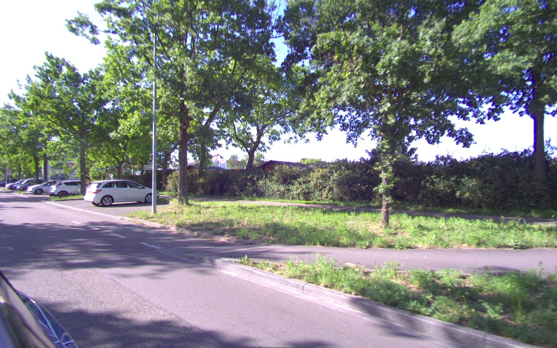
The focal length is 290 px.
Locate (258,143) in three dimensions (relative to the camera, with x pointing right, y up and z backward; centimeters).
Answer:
(-126, 226, -2260)

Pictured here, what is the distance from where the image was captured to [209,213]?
11.7 m

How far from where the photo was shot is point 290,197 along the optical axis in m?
18.4

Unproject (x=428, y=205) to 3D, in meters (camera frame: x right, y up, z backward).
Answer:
(7.29, -1.48, -13.63)

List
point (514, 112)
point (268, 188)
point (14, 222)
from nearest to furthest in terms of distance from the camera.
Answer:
1. point (14, 222)
2. point (514, 112)
3. point (268, 188)

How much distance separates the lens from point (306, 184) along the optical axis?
60.4 feet

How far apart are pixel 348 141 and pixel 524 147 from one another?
871 cm

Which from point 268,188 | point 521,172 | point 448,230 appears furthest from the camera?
point 268,188

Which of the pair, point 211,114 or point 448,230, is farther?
point 211,114

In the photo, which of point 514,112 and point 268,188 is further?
point 268,188

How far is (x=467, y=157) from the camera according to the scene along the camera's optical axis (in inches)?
526

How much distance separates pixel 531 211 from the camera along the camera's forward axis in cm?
1113

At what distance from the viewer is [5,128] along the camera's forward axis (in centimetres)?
3169

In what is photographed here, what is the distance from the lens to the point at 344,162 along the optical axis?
17.2 meters

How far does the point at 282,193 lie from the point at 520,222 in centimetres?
1225

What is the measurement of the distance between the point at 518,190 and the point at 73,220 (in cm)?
1775

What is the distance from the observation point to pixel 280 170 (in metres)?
20.5

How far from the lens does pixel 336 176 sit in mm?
16828

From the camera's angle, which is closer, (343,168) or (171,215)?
(171,215)

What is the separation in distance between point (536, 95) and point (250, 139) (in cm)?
1762

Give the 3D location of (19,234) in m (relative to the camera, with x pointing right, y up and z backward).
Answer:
(-7.06, -1.65, -8.00)

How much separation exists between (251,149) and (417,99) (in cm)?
1922

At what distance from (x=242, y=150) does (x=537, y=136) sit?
21.2m
